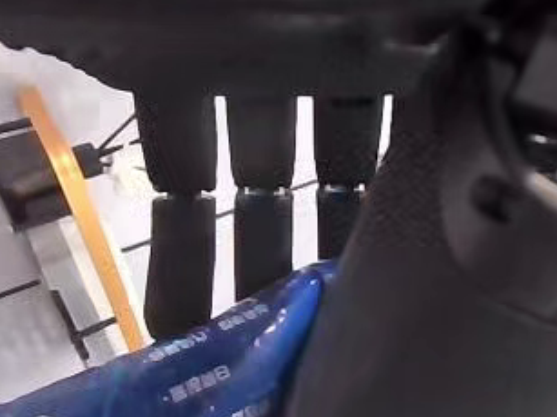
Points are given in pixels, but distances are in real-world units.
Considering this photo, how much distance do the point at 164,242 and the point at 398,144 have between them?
85mm

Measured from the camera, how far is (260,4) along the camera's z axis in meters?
0.05

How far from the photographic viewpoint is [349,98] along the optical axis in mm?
120

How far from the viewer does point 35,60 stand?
1.340 ft

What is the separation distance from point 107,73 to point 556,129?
6.0 cm

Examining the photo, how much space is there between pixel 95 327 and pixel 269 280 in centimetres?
31.0

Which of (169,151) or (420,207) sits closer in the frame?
(420,207)

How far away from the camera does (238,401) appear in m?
0.09

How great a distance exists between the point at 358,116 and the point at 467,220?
0.07 metres

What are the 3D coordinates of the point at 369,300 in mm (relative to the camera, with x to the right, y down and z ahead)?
(11, 11, 66)

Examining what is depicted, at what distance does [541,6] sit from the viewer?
50mm

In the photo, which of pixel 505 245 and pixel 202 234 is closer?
pixel 505 245

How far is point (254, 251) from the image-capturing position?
5.64 inches

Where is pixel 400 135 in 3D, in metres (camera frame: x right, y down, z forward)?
(0.014, -0.008, 0.061)

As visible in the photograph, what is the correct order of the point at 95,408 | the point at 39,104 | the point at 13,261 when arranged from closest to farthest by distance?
1. the point at 95,408
2. the point at 39,104
3. the point at 13,261

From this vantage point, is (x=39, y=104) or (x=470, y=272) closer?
(x=470, y=272)

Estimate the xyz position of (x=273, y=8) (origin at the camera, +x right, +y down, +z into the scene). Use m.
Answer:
(0.000, -0.018, 0.051)

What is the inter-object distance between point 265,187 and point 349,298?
0.07 metres

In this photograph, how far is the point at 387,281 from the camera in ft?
0.21

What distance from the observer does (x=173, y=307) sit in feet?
0.44

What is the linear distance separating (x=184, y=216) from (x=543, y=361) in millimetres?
93

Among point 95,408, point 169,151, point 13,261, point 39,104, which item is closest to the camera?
point 95,408

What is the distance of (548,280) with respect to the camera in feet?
0.17
